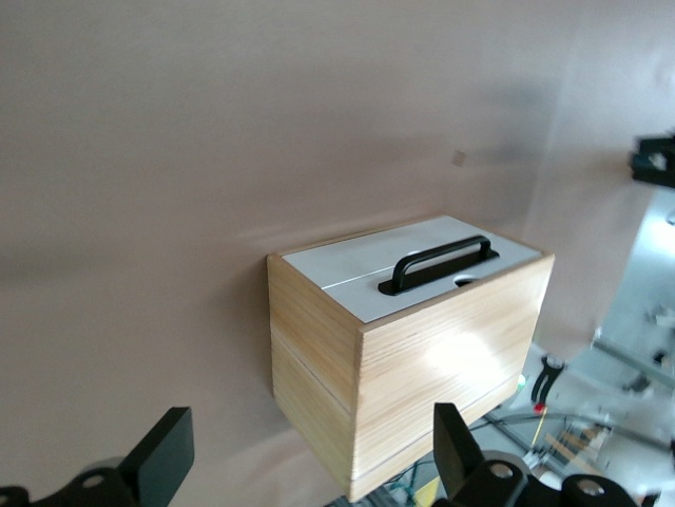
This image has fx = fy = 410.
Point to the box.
[412, 349]
